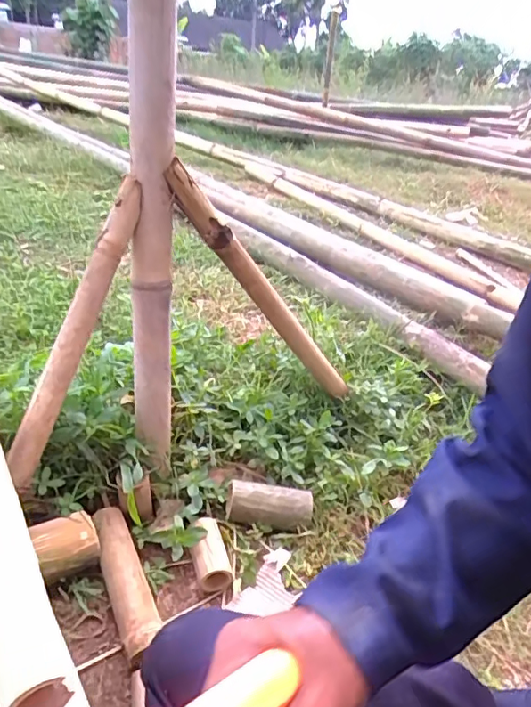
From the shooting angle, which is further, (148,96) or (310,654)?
(148,96)

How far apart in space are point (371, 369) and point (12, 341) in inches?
30.24

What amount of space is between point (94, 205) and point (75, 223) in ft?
0.667

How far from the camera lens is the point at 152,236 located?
2.211ft

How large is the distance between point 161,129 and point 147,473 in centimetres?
49.0

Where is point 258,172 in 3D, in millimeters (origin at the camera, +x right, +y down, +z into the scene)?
(-29, -789, 2268)

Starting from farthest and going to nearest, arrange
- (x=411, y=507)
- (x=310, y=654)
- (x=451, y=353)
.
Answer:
(x=451, y=353)
(x=411, y=507)
(x=310, y=654)

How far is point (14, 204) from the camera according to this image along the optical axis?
1.696 meters

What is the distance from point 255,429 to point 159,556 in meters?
0.260

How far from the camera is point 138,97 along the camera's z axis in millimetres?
594

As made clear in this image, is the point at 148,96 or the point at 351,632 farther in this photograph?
the point at 148,96

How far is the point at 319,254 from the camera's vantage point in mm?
1602

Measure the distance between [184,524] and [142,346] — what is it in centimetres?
27.5

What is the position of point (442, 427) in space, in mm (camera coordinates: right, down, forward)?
(380, 160, 1120)

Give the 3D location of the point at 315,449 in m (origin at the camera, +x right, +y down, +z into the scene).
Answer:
(0.091, 0.174, 0.948)

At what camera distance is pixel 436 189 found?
107.37 inches

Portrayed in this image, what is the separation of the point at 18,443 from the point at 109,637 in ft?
0.906

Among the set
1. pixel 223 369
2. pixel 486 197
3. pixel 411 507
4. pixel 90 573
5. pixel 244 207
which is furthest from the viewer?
pixel 486 197

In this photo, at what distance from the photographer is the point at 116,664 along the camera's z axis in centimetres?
64.8

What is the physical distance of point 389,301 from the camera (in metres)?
1.469

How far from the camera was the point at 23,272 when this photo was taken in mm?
1316

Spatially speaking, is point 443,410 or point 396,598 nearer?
point 396,598

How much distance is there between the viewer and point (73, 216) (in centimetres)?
167.4
